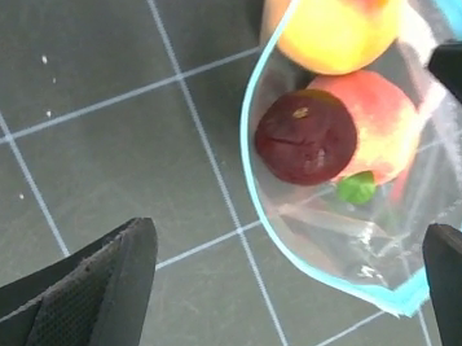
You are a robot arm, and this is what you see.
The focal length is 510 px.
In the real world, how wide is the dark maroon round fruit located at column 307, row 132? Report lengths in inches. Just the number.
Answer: 2.0
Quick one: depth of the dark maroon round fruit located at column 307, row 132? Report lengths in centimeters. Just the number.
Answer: 24.8
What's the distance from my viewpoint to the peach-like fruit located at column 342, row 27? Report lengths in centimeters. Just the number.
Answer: 25.6
